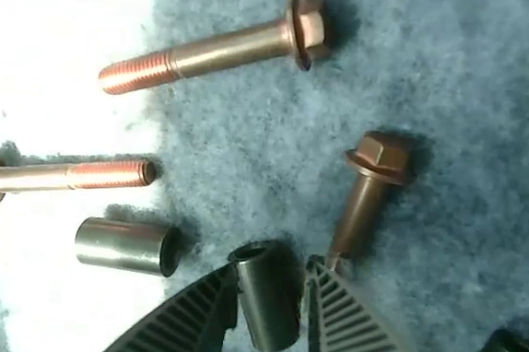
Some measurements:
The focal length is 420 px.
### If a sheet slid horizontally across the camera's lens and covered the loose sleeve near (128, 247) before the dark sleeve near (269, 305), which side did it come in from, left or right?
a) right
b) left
b

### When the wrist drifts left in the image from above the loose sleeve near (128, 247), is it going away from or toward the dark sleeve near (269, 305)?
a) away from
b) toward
a

